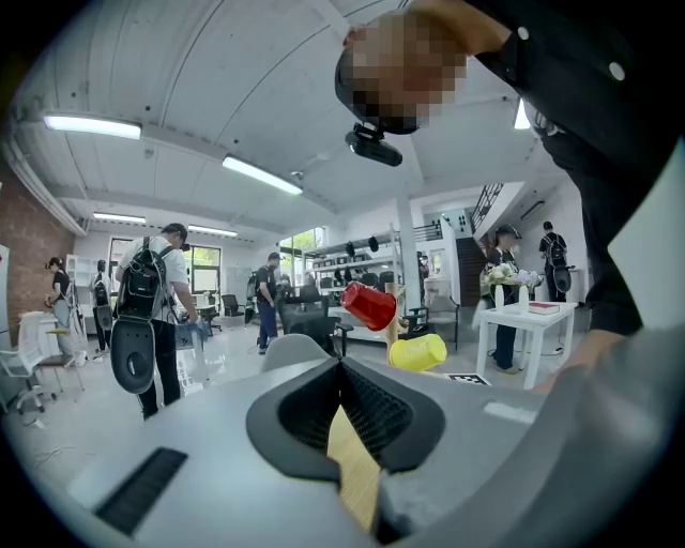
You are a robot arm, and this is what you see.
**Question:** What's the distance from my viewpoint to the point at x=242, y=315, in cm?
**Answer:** About 472 cm.

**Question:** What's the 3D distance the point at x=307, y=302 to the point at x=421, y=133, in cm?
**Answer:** About 262 cm.

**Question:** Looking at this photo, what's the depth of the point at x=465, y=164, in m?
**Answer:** About 2.07 m.

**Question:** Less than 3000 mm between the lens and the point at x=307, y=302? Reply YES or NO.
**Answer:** YES.

